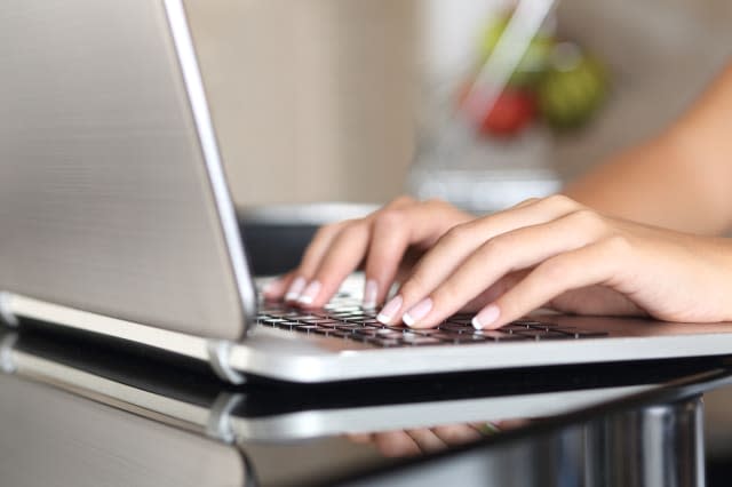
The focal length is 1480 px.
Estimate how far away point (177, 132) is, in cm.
54.2
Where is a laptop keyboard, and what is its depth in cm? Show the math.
Location: (402, 335)
Edge pixels: (257, 318), (604, 335)
Apparent size = sqrt((604 - 257)^2 + (335 - 318)^2) = 347 px
Actual size: about 15.0 cm
Distance from the camera = focal length * actual size / apparent size = 1480 * 15.0 / 347 = 64.0 cm
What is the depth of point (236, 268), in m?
0.54
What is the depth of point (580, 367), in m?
0.61
